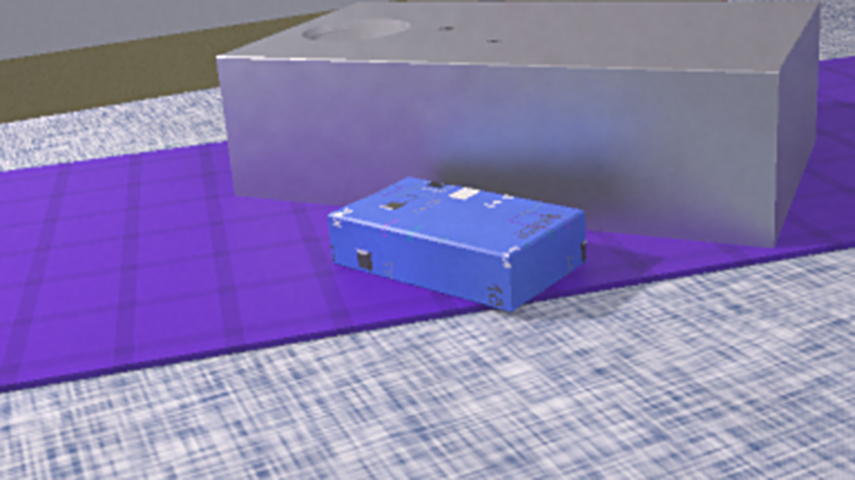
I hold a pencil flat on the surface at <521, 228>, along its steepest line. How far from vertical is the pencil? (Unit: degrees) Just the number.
90

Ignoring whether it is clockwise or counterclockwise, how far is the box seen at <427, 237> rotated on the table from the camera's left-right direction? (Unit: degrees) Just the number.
39

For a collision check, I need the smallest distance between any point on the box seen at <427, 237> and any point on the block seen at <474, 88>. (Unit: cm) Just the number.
1.1

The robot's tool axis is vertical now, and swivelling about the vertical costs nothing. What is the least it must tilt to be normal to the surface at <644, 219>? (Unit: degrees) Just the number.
90

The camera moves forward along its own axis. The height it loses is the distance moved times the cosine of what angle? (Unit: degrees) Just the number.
68

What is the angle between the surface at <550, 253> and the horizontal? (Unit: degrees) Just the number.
90

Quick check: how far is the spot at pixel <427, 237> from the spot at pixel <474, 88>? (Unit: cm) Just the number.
7.2

